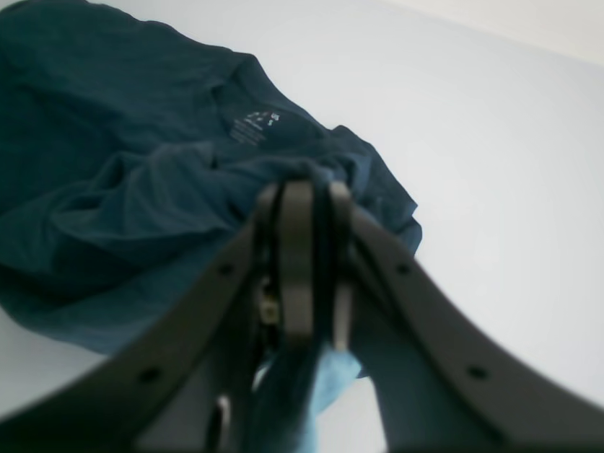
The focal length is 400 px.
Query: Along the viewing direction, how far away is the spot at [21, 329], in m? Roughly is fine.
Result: roughly 0.26 m
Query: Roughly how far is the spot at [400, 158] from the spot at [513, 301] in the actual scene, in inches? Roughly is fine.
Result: roughly 6 in
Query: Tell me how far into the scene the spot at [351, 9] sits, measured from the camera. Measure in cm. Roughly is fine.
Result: roughly 47 cm
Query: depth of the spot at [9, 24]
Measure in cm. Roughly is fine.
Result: roughly 34 cm
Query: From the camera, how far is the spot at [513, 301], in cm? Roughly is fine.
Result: roughly 31 cm
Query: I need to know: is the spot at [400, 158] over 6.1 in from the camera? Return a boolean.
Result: true
